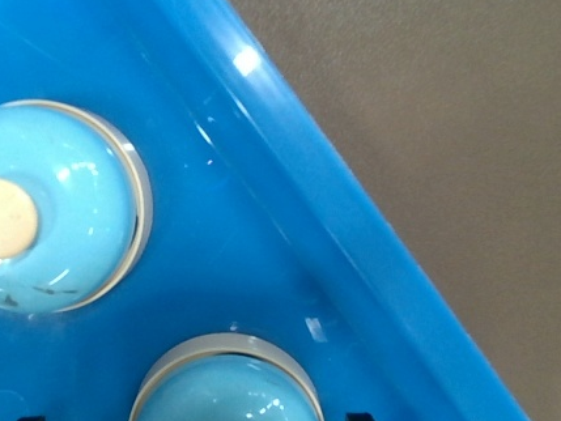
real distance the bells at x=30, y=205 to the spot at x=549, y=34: 6 inches
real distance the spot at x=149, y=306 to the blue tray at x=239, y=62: 3 inches
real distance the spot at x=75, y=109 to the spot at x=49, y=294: 2 inches
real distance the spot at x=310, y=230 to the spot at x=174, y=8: 3 inches
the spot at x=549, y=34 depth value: 7 inches
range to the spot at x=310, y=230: 6 inches
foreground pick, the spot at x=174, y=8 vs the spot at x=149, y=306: the spot at x=174, y=8
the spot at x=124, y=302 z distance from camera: 7 inches
